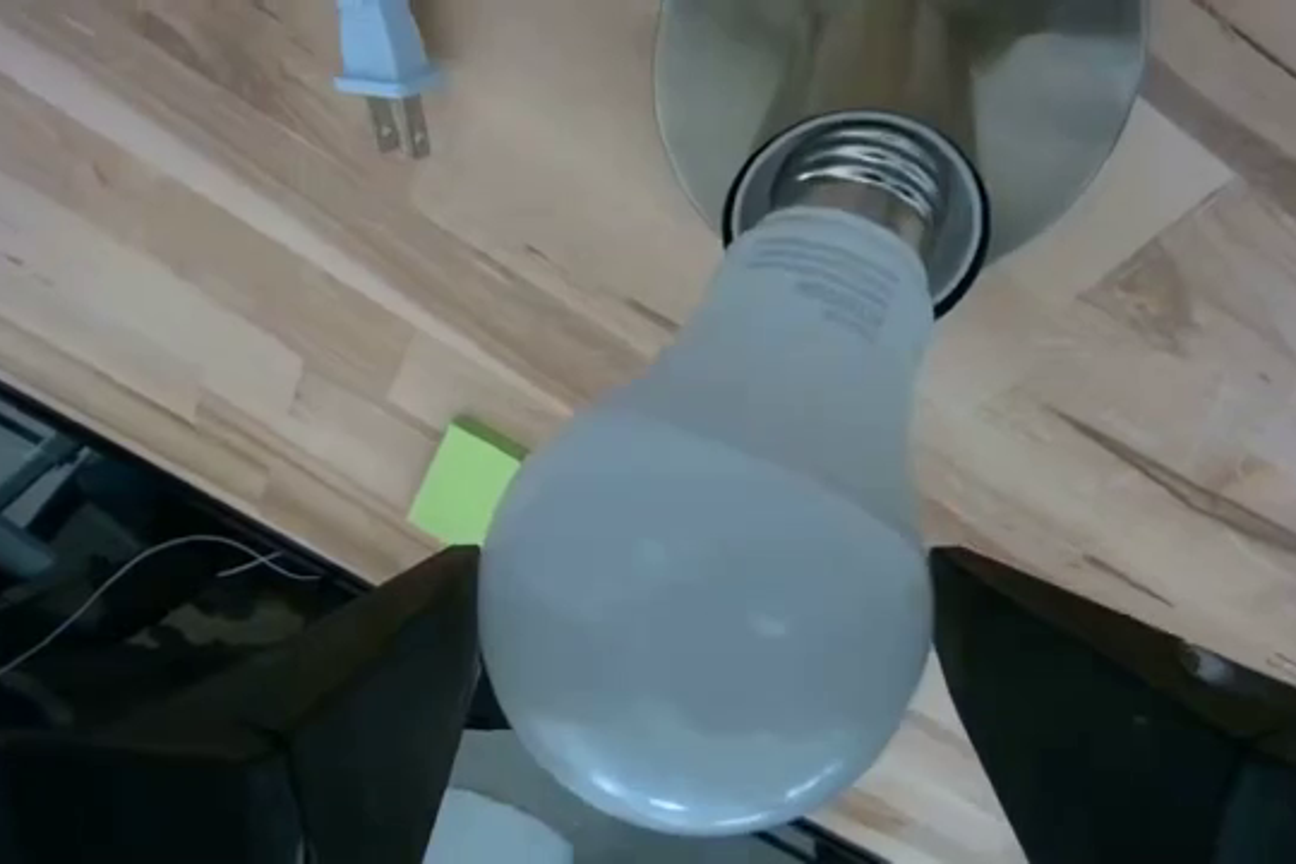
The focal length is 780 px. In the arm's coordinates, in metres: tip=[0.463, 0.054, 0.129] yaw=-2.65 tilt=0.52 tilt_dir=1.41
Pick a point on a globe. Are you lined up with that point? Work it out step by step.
Globe: at (560, 553)
Going straight down, the gripper lands at: (844, 187)
Offset right in the image: about -0.013 m
Offset up in the image: about 0.022 m, after correcting for the viewing angle (in raw pixels, the point is below the landing spot)
Image right, in the arm's axes = (cos(yaw), sin(yaw)) = (cos(-2.65), sin(-2.65)) = (-0.882, -0.472)
Image up, in the arm's axes = (-sin(yaw), cos(yaw)) = (0.472, -0.882)
Move = offset right * image right + offset up * image up = -0.013 * (-0.882, -0.472) + 0.022 * (0.472, -0.882) = (0.022, -0.013) m
New position = tip + move = (0.463, 0.054) + (0.022, -0.013) = (0.485, 0.041) m
Length of the move = sqrt(0.022^2 + (-0.013)^2) = 0.026 m
Lined up (within 0.02 m)? 0.026 >= 0.02, so no
